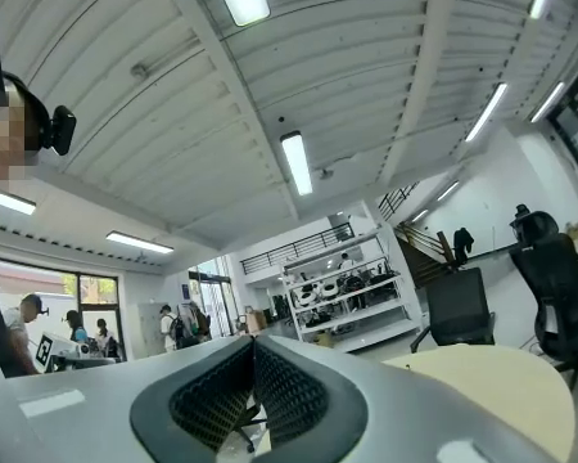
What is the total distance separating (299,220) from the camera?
4.124 metres

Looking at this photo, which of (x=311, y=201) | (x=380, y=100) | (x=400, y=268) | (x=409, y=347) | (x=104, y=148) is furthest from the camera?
(x=311, y=201)

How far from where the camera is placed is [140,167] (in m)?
1.625

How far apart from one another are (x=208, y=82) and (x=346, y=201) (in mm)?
3377

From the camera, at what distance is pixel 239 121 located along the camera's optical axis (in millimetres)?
1680

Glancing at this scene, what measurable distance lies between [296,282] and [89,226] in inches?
141.14

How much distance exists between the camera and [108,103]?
0.938 meters

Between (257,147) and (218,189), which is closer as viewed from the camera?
(257,147)

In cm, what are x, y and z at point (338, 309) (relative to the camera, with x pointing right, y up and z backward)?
(123.6, -186.1, -448.7)

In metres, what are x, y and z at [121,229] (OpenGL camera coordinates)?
(-2.676, 0.058, -2.393)

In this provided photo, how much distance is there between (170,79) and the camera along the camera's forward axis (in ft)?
3.462

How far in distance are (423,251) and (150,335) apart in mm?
8213

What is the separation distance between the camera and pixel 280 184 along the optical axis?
266.6 centimetres

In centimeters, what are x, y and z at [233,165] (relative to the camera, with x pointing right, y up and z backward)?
(-65.4, 80.6, -218.8)

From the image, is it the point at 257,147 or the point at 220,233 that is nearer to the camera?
the point at 257,147

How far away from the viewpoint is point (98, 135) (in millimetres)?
1087

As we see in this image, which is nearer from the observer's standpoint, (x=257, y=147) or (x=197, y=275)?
(x=257, y=147)

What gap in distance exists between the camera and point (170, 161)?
1748 mm

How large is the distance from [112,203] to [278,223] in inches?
121.09

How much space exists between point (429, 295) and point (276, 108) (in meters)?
2.148

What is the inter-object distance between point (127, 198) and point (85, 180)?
584 mm

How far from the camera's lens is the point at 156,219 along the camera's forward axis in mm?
2442

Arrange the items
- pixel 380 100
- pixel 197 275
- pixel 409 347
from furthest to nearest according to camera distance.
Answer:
pixel 197 275
pixel 409 347
pixel 380 100
